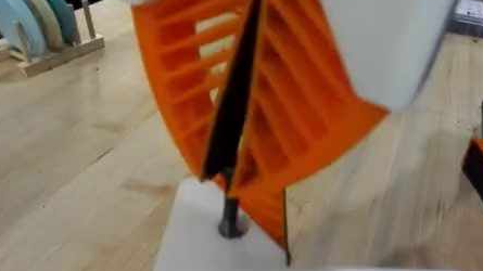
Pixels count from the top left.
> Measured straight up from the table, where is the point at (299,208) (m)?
0.000 m
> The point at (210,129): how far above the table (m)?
0.217 m
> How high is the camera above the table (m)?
0.282 m
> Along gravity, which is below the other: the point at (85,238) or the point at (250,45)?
The point at (85,238)
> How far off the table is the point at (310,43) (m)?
0.249 m
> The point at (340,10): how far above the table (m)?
0.258 m
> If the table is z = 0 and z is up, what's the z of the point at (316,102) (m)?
0.237 m
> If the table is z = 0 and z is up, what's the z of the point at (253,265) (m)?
0.191 m
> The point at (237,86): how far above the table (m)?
0.230 m
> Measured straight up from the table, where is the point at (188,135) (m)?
0.214 m
